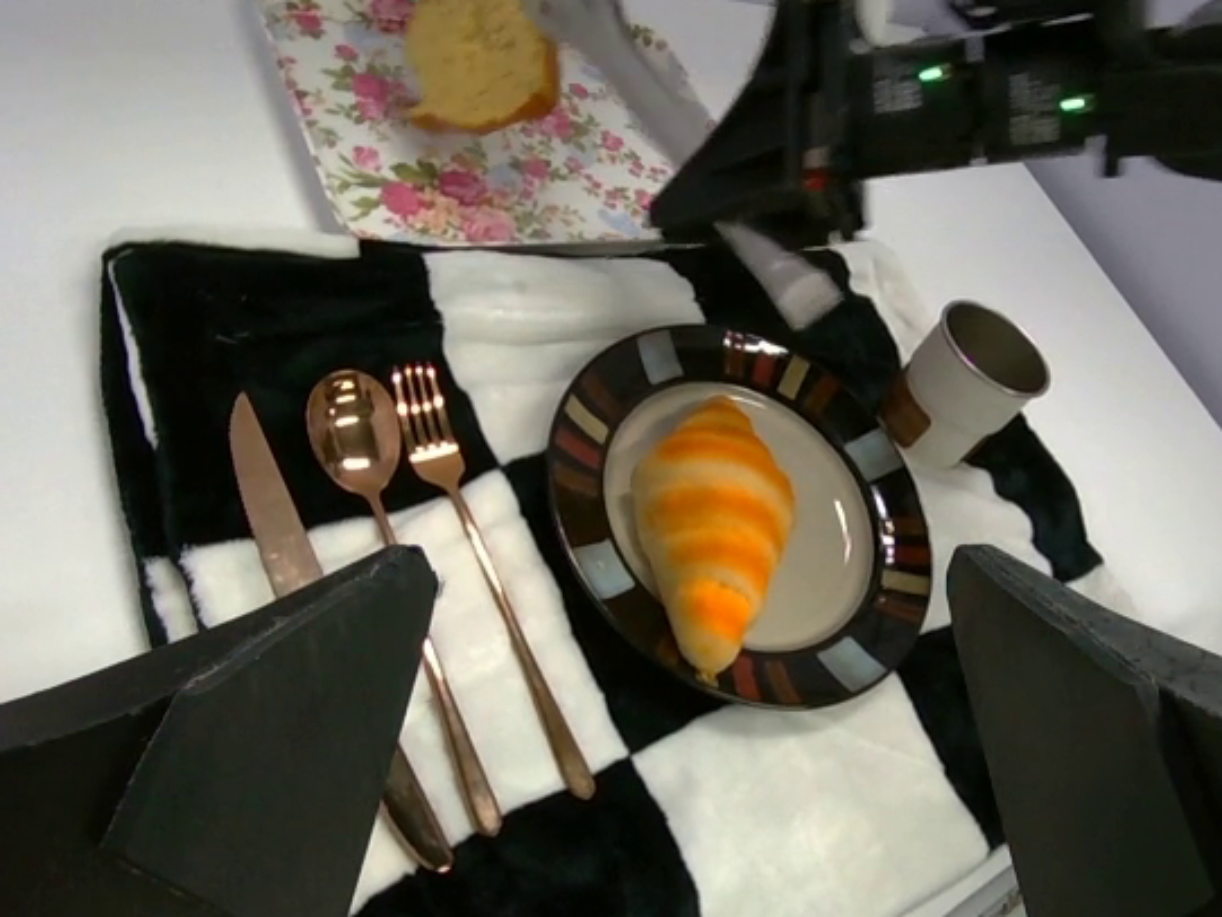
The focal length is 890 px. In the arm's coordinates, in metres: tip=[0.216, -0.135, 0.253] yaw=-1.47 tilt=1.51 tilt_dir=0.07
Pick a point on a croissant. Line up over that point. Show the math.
Croissant: at (710, 488)
Where the gripper would land: (431, 846)
Offset right in the picture: about 0.090 m
Offset up in the picture: about 0.155 m
Picture right, in the arm's axes = (cos(yaw), sin(yaw)) = (cos(-1.47), sin(-1.47)) = (0.101, -0.995)
Picture up, in the arm's axes = (-sin(yaw), cos(yaw)) = (0.995, 0.101)
Move = offset right * picture right + offset up * picture up = 0.090 * (0.101, -0.995) + 0.155 * (0.995, 0.101) = (0.163, -0.074) m
New position = tip + move = (0.216, -0.135) + (0.163, -0.074) = (0.379, -0.209) m
Distance to move = sqrt(0.163^2 + (-0.074)^2) = 0.179 m
Lined up already (within 0.02 m)? 0.179 >= 0.02, so no
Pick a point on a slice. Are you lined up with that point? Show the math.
Slice: at (484, 64)
Where the gripper would land: (431, 846)
Offset right in the picture: about -0.054 m (measured parallel to the ground, though from here the point appears right of the landing spot)
Offset up in the picture: about 0.387 m
Picture right, in the arm's axes = (cos(yaw), sin(yaw)) = (cos(-1.47), sin(-1.47)) = (0.101, -0.995)
Picture up, in the arm's axes = (-sin(yaw), cos(yaw)) = (0.995, 0.101)
Move = offset right * picture right + offset up * picture up = -0.054 * (0.101, -0.995) + 0.387 * (0.995, 0.101) = (0.380, 0.093) m
New position = tip + move = (0.216, -0.135) + (0.380, 0.093) = (0.596, -0.042) m
Distance to move = sqrt(0.380^2 + 0.093^2) = 0.391 m
Lined up (within 0.02 m)? 0.391 >= 0.02, so no
